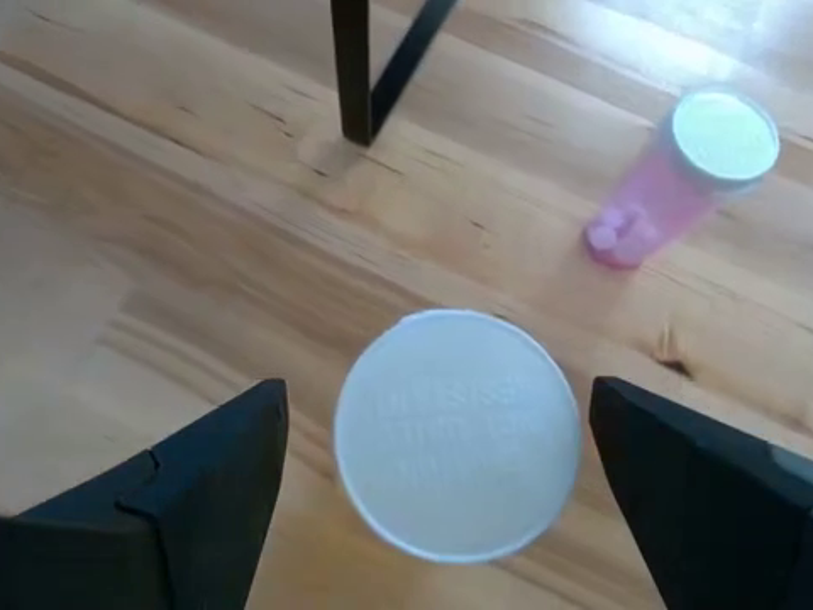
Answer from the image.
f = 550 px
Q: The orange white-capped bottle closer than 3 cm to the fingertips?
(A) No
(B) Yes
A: B
